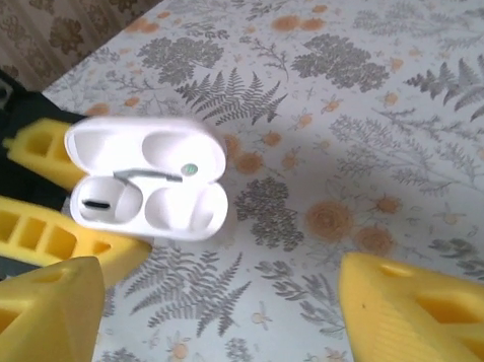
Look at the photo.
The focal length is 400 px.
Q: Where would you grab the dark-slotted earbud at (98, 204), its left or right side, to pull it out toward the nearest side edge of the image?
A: Left.
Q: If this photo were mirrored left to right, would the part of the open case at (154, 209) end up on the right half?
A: Yes.
